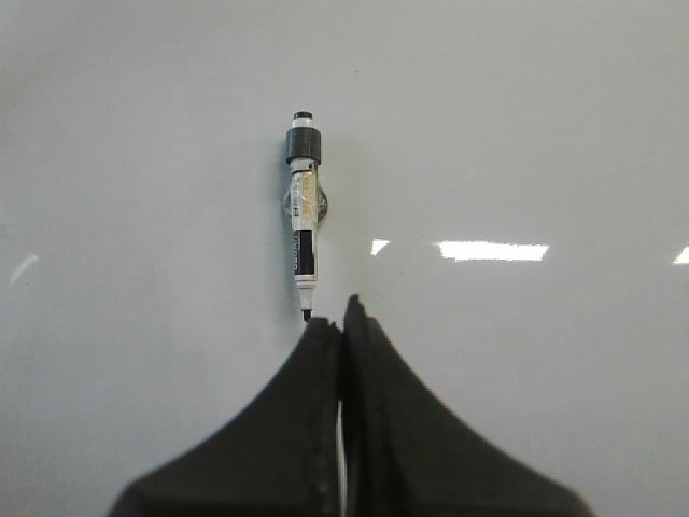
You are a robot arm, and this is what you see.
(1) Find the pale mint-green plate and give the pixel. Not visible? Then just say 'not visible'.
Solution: not visible
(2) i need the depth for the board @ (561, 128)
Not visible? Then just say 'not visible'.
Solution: Roughly 37.4 centimeters.
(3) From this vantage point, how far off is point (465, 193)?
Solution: About 36.8 centimeters from the camera.
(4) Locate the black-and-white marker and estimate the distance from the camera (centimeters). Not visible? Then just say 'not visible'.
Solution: (304, 210), 33.8 centimeters
